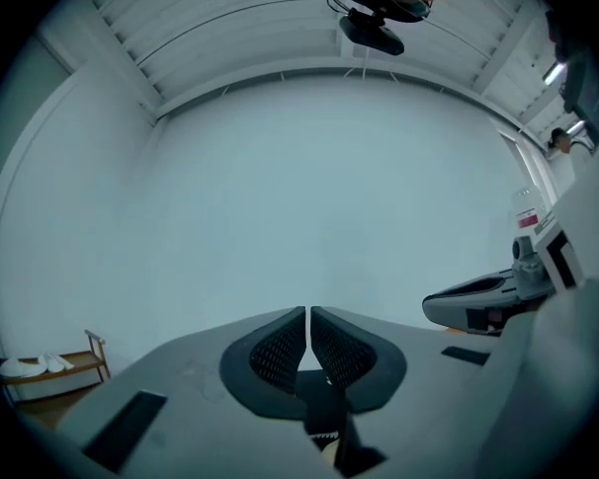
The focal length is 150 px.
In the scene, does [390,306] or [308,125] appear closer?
[390,306]

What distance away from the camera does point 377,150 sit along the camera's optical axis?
0.743m

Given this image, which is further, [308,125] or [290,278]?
[308,125]

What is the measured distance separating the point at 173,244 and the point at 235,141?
2.405ft

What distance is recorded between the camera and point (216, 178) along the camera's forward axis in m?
0.769

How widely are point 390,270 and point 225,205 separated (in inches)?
34.50

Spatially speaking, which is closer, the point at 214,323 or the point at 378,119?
the point at 214,323

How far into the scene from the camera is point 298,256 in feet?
2.173

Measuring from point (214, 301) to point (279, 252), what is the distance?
402 millimetres

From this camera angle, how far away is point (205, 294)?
65.3 cm

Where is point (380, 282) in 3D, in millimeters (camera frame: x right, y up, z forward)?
(359, -197, 607)

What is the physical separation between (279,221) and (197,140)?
930 mm

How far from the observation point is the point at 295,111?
0.835 metres

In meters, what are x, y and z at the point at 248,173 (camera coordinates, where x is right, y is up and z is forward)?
(-0.283, 0.365, 0.760)

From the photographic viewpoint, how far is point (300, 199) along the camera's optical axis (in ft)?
2.342

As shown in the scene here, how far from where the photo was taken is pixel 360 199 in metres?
0.695

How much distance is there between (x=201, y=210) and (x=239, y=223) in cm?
26.2

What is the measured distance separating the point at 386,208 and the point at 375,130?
1.845ft

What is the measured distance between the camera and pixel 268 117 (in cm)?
83.9

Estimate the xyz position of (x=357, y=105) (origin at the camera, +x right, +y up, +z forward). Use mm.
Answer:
(420, 987, 819)

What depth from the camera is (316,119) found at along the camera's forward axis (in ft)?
2.657
